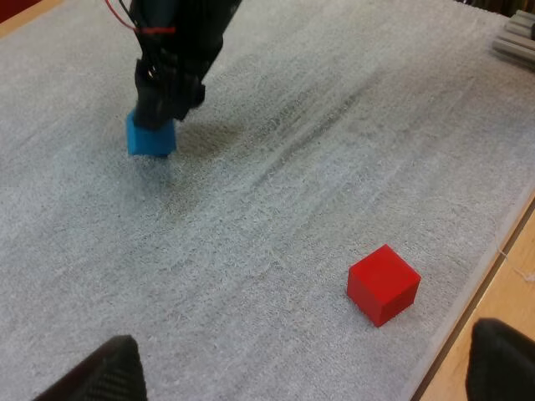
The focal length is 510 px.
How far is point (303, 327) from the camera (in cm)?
40.9
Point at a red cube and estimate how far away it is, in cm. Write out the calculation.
Position in the image: (382, 284)
Endpoints: (357, 306), (406, 262)
Span in the image = sqrt((406 - 357)**2 + (306 - 262)**2) = 66 px
Actual span ~ 5.3 cm
Distance = focal length * actual span / span in the image = 510 * 5.3 / 66 = 41.0 cm
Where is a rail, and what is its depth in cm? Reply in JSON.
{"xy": [518, 38], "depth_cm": 60.1}
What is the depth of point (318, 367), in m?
0.389
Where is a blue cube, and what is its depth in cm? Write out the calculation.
Position in the image: (150, 138)
Endpoints: (126, 132), (175, 136)
Span in the image = sqrt((175 - 126)**2 + (136 - 132)**2) = 49 px
Actual span ~ 4.7 cm
Distance = focal length * actual span / span in the image = 510 * 4.7 / 49 = 48.9 cm
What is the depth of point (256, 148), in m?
0.536
